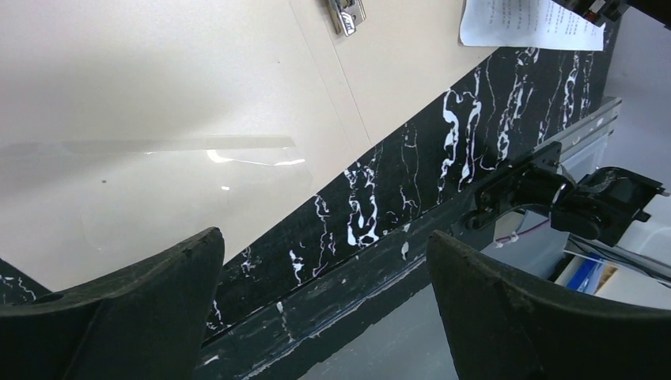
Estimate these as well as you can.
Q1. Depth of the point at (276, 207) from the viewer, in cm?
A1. 28.9

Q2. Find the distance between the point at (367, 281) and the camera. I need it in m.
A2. 0.395

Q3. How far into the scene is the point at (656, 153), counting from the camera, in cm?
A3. 59.3

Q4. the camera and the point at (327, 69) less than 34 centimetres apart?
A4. Yes.

